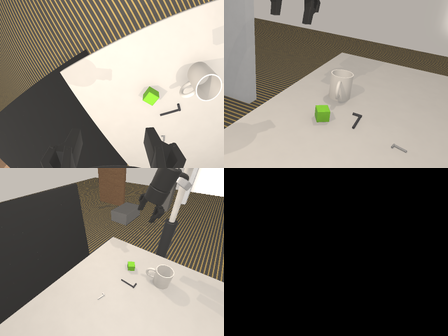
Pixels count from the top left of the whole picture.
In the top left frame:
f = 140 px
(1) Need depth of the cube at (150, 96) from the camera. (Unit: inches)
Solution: About 13.3 in.
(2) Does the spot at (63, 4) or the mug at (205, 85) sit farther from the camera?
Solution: The spot at (63, 4).
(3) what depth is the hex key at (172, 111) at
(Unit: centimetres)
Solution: About 37.4 cm.
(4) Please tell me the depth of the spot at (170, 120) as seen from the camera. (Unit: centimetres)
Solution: About 39.7 cm.
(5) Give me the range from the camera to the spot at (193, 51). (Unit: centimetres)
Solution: About 28.7 cm.
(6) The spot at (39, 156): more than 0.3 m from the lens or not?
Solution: Yep.
